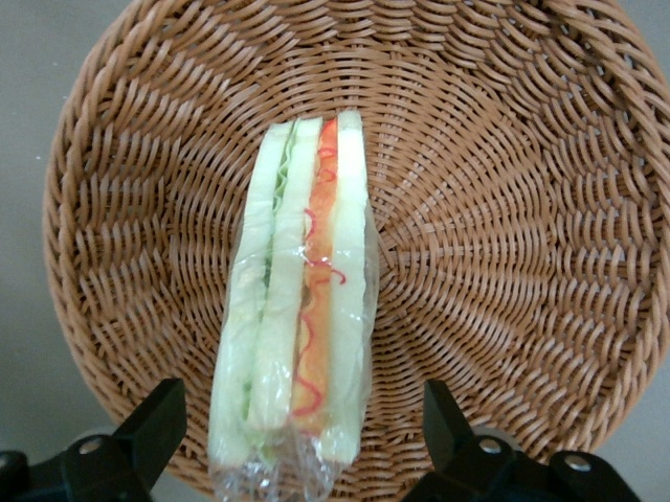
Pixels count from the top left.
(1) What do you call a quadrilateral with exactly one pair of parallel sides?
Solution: It is called a trapezoid, or a trapezium in British English.
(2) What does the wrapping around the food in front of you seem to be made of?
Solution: Clear plastic
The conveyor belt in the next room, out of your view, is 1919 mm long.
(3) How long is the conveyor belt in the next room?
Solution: 1919 mm
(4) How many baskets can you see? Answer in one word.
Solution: One
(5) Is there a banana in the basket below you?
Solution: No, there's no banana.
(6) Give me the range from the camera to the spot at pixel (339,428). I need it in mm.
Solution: 125mm
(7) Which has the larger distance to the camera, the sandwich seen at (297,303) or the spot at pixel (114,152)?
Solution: The spot at pixel (114,152)
